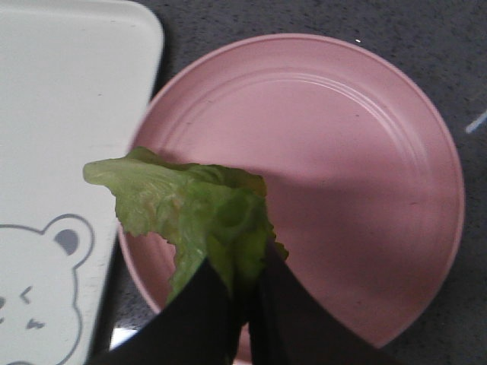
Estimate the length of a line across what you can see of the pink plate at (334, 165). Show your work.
Real size: about 18.9 cm
Edges: (206, 55), (450, 264)
Size in the image = sqrt((450 - 206)^2 + (264 - 55)^2) = 321 px
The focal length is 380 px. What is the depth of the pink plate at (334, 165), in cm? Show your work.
Depth = focal length * real size / size in the image = 380 * 18.9 / 321 = 22.4 cm
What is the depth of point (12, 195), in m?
0.25
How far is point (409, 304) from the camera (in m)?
0.20
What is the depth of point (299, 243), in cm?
23.4
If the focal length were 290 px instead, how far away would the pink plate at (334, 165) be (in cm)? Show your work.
Depth = focal length * real size / size in the image = 290 * 18.9 / 321 = 17.1 cm
